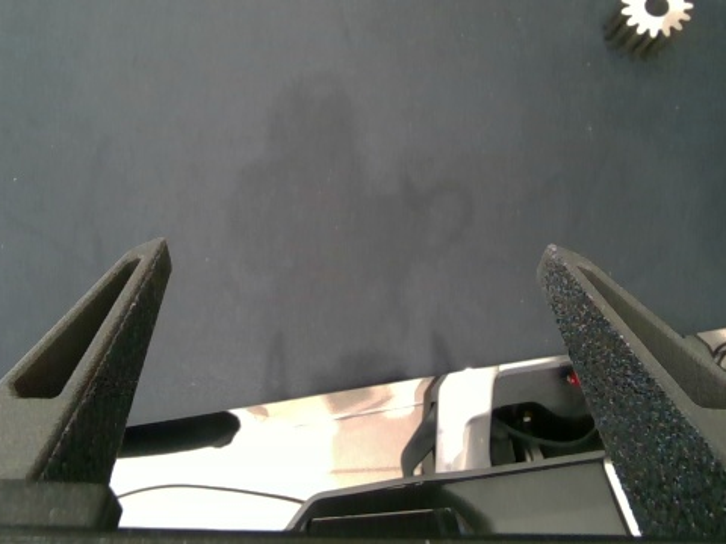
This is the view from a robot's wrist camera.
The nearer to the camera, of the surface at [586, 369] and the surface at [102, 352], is the surface at [102, 352].
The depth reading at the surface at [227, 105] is 33.9 centimeters.
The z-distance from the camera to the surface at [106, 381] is 8.2 centimeters.
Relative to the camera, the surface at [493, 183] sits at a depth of 33.9 centimeters.
